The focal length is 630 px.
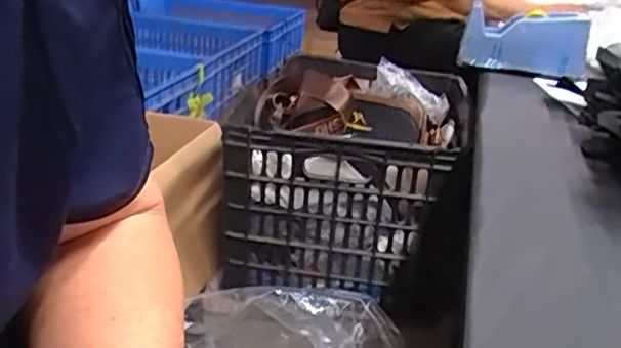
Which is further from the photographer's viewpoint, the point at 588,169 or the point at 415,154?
the point at 415,154

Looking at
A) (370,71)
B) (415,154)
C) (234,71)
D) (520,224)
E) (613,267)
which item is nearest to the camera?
(613,267)

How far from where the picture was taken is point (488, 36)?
1012 millimetres

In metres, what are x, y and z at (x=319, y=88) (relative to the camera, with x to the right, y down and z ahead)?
(0.013, -0.128, 0.946)

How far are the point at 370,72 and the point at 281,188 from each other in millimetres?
378

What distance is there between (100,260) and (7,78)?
128 mm

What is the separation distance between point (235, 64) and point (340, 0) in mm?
823

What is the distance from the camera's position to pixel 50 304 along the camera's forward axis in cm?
30.1

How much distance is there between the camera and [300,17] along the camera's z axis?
2.675 m

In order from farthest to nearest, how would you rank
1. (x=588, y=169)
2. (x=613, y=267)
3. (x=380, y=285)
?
(x=380, y=285)
(x=588, y=169)
(x=613, y=267)

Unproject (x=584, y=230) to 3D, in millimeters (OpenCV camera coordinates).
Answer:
(231, 48, 535)

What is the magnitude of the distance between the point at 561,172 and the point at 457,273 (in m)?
0.229

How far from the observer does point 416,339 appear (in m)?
0.900

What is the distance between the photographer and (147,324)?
0.293m

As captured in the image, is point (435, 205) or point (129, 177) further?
point (435, 205)

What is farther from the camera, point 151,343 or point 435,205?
point 435,205

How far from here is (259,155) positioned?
84.9 cm

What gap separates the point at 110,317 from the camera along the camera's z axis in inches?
11.39

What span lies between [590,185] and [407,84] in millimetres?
533

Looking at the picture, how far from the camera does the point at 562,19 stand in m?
0.989

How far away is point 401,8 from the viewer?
1437 mm

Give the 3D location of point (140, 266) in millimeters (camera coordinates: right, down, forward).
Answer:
(-86, 47, 321)

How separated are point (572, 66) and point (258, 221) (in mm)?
511
